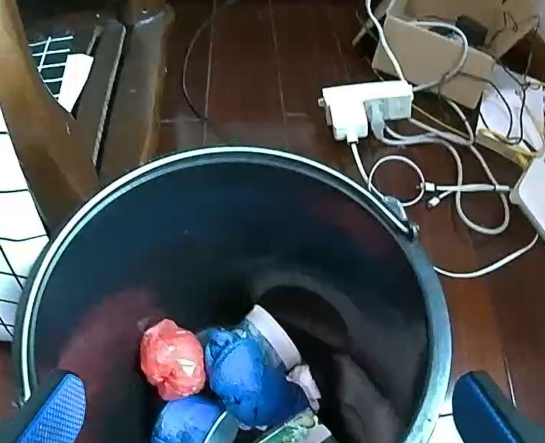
Q1. What is the direct line distance between the power strip at x=367, y=103 and the blue cup at x=192, y=431?
A1. About 48.6 cm.

Q2. I need to know: is the cardboard box at x=449, y=10 nearer the camera than the red crumpled bag at x=171, y=358 is? (Y/N)
A2. N.

Q3. Distance to the white cup at x=274, y=329 exceeds distance to the blue cup at x=192, y=431 by how much?
A3. About 7.0 cm.

Q4. quick check: the black round trash bin at x=433, y=326 or the power strip at x=367, y=103 closer to cam?
A4. The black round trash bin.

Q5. Who's closer to the camera, the surface at x=515, y=38 or the surface at x=124, y=218?
A5. The surface at x=124, y=218.

Q6. Please tell me the depth of the surface at x=103, y=242 as seen from the camera.
A6. About 27.7 cm.

